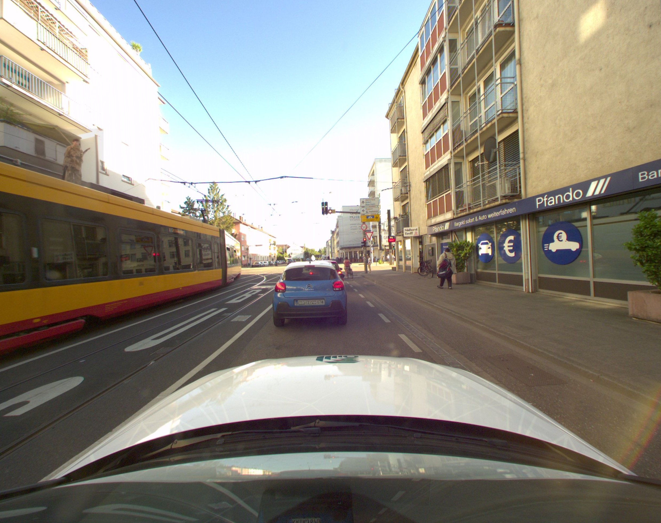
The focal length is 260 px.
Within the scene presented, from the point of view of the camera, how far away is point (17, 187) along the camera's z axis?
4.48 meters

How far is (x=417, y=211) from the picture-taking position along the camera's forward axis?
17462mm

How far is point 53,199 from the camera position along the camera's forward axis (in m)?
5.07

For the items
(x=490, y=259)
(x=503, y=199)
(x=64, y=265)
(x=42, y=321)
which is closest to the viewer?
(x=42, y=321)

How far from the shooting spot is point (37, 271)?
6117 millimetres

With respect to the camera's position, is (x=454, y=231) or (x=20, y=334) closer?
(x=20, y=334)

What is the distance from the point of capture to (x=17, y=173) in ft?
14.7

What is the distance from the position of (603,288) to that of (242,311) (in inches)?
368

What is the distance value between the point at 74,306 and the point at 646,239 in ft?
36.0

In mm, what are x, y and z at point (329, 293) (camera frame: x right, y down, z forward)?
(-6, 698, 5743)

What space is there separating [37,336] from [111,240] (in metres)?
3.62

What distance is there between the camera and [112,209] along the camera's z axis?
6487mm

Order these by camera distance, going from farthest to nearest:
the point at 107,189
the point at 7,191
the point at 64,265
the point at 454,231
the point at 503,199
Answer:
the point at 454,231 → the point at 503,199 → the point at 107,189 → the point at 64,265 → the point at 7,191

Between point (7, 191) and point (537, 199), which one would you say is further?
point (537, 199)

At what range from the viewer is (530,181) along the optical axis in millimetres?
7940

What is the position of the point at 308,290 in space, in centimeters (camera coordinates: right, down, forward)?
(-48, 62, 572)

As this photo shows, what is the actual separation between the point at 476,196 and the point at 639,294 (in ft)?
19.9

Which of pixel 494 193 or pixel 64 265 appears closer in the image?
pixel 64 265

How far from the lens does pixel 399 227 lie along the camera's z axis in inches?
777

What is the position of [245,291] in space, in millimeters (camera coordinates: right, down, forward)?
(-4237, 1455, 13075)

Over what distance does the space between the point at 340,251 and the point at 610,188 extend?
68.9 meters

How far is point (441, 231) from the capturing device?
1374 cm

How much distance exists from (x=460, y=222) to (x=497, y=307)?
5.70m
